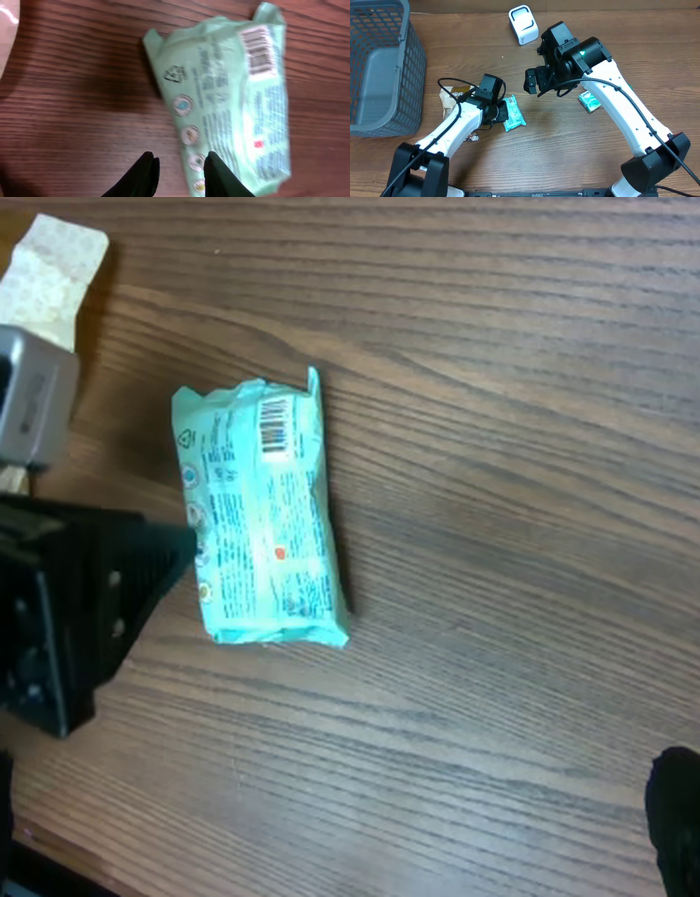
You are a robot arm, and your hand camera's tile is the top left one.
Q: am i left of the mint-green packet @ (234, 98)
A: yes
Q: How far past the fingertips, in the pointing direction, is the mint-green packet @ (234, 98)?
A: 0.020 metres
